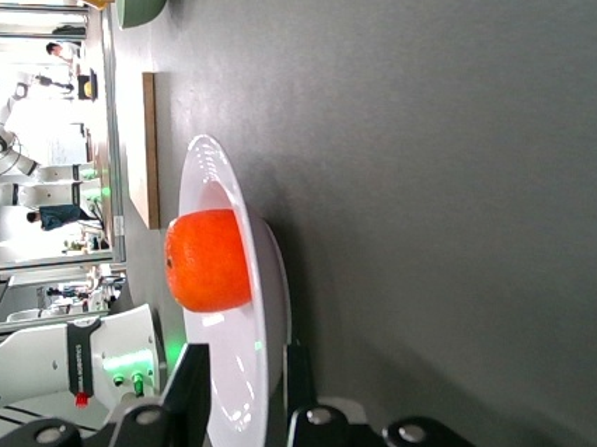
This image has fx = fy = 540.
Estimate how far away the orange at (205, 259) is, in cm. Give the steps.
Real size: about 6.2 cm
Endpoints: (199, 212), (213, 312)
Size in pixels = sqrt((213 - 199)^2 + (312 - 212)^2) = 101 px
Distance from the camera = focal length * real size / size in pixels = 540 * 6.2 / 101 = 33.1 cm
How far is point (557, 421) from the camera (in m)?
0.14
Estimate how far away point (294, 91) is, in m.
0.29
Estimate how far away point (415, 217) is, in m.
0.20
